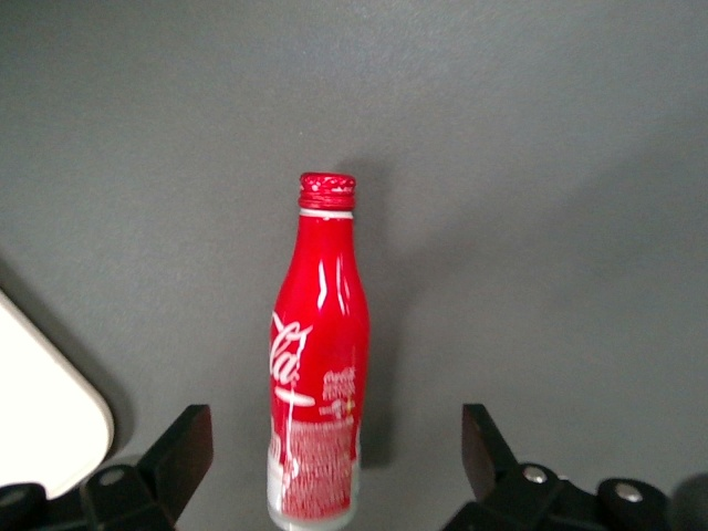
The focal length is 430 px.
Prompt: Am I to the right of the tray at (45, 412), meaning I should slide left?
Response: yes

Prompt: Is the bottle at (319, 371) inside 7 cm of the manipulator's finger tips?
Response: yes

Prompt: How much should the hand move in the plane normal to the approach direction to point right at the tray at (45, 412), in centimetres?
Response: 17.9 cm left; 4.7 cm down

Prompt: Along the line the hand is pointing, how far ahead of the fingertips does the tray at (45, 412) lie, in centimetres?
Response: 9.2 cm

